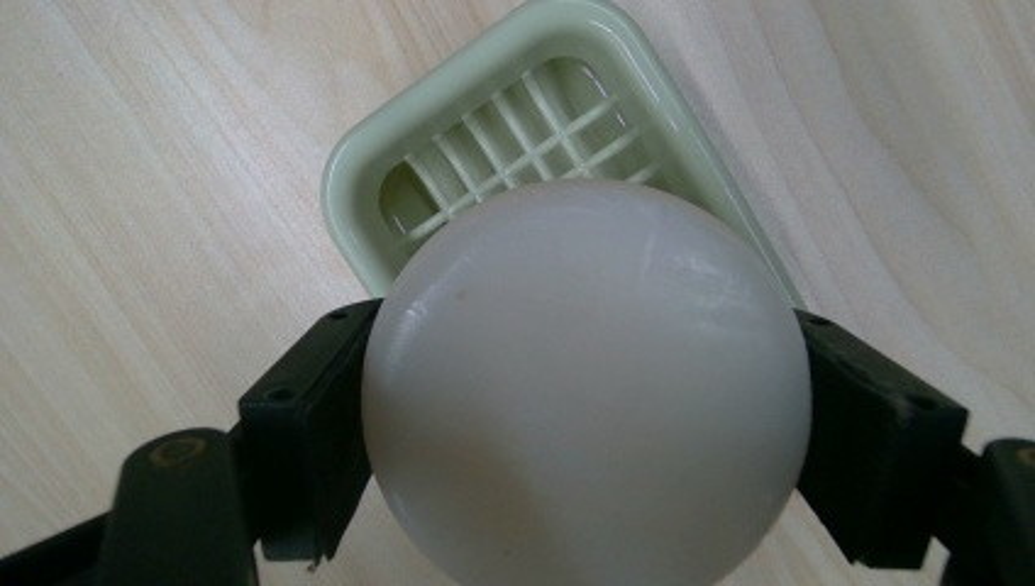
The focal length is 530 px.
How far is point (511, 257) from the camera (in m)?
0.071
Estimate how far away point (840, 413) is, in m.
0.075
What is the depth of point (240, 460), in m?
0.066
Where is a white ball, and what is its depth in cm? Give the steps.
Pixel: (587, 372)
Opposite edges: (364, 383), (806, 383)
Span in pixels = 806 - 364 = 442 px
True span ≈ 6.4 cm
Depth = focal length × true span / span in pixels = 530 × 6.4 / 442 = 7.7 cm
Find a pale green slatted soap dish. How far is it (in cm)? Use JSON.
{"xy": [550, 103], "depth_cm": 13.1}
